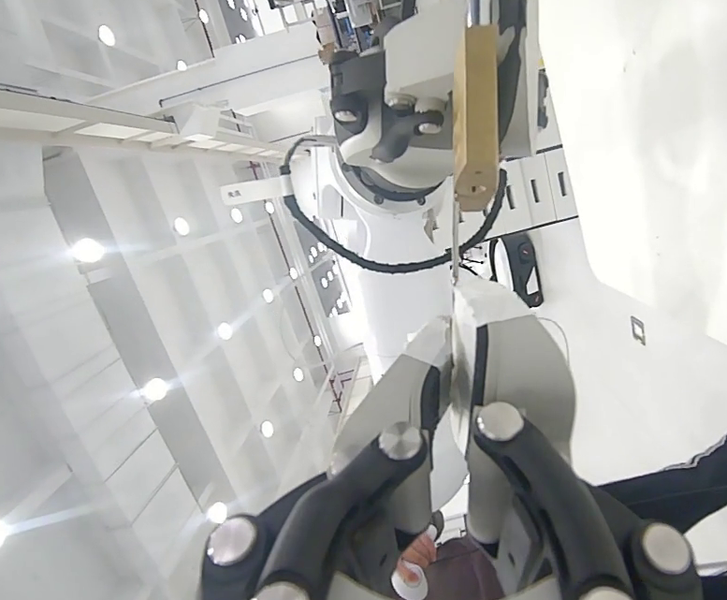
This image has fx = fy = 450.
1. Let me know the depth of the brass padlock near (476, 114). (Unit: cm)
14.8 cm.
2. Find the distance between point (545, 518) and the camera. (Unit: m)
0.075 m.
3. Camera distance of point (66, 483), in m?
4.069 m.
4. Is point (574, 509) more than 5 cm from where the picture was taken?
Yes.
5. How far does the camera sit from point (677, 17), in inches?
11.4 in.
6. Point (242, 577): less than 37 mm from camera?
No.
